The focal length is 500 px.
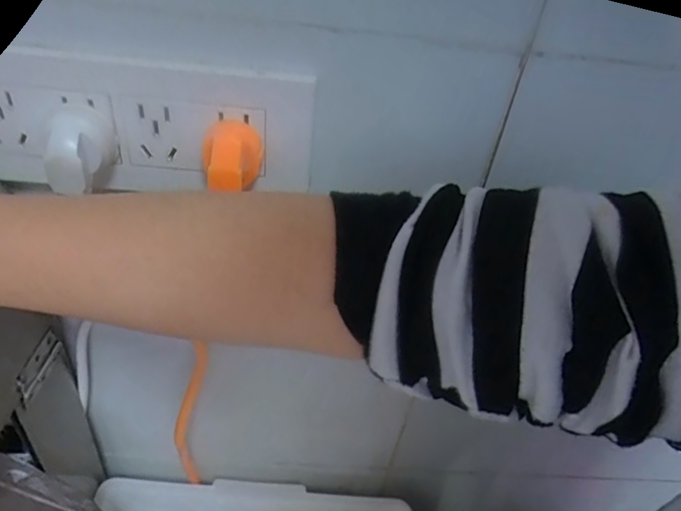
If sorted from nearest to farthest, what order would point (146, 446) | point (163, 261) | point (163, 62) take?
point (163, 261) < point (163, 62) < point (146, 446)

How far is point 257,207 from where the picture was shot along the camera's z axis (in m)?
0.192

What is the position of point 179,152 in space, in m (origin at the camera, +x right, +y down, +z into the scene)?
(-0.086, -0.055, 0.267)

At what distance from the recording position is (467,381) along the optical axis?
0.178m

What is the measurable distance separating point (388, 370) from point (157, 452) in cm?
38.9

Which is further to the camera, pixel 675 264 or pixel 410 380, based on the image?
pixel 410 380

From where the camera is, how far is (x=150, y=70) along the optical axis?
9.51 inches

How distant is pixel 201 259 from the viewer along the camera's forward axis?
18.3 centimetres

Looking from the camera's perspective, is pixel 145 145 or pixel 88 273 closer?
pixel 88 273

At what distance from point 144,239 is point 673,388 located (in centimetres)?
18.6

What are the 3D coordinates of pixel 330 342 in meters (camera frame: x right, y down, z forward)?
(-0.004, 0.035, 0.203)

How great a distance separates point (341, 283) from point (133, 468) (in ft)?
1.358

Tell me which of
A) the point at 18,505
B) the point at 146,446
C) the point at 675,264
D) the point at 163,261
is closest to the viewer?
the point at 675,264

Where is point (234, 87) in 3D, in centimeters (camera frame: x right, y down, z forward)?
(-5.2, -8.2, 24.4)

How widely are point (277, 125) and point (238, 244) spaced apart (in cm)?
10.0

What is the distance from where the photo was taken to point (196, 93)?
247 millimetres

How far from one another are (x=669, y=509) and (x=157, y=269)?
0.685 feet

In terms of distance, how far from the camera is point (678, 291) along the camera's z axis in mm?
153

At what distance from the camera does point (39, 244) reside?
0.591 ft

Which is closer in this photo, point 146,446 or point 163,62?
point 163,62

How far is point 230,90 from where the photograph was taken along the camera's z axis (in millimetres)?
245

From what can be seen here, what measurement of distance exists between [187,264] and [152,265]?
0.013 meters

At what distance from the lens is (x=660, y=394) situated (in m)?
0.162
